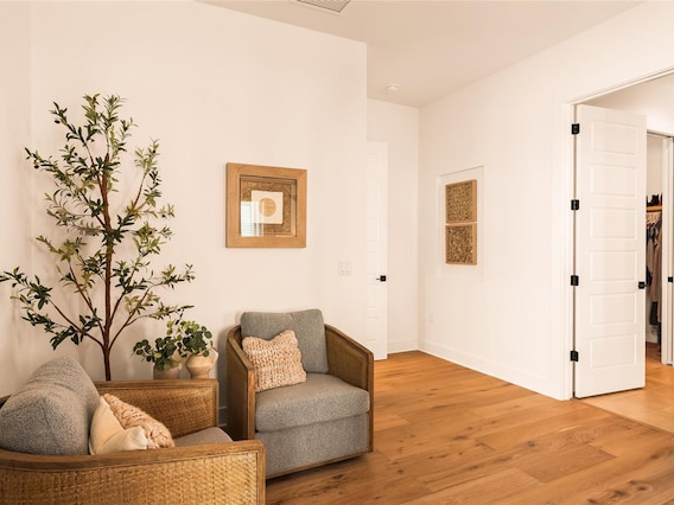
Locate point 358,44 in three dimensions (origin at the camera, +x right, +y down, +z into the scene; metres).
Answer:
(0.18, -1.73, 3.73)

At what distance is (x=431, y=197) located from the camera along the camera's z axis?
5.29 meters

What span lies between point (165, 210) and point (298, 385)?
144 centimetres

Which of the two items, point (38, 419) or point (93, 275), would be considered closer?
point (38, 419)

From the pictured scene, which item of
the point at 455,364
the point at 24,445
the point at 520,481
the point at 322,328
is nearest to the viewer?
the point at 24,445

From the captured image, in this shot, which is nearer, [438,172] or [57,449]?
[57,449]

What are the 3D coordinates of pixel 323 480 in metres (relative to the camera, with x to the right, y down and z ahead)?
(-0.07, 1.25, 2.47)

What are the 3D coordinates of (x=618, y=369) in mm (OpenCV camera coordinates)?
(2442, 1013, 3894)

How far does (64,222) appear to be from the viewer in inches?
103

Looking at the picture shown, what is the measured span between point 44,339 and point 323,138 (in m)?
2.34

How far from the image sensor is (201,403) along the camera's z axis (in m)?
2.23

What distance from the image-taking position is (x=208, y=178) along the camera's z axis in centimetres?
314

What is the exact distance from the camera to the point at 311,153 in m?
3.50

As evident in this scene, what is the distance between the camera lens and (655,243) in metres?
5.36

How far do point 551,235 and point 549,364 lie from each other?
111 cm

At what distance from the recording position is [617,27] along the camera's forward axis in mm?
3276

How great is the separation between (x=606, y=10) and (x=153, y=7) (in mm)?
3153

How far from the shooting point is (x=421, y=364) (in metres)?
4.86

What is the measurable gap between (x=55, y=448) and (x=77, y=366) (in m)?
0.61

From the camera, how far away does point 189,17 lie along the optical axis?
3.08 meters

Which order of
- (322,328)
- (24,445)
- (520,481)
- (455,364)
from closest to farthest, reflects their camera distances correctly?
(24,445) → (520,481) → (322,328) → (455,364)

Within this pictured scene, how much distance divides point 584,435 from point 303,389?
1965 mm

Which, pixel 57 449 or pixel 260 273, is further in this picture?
pixel 260 273
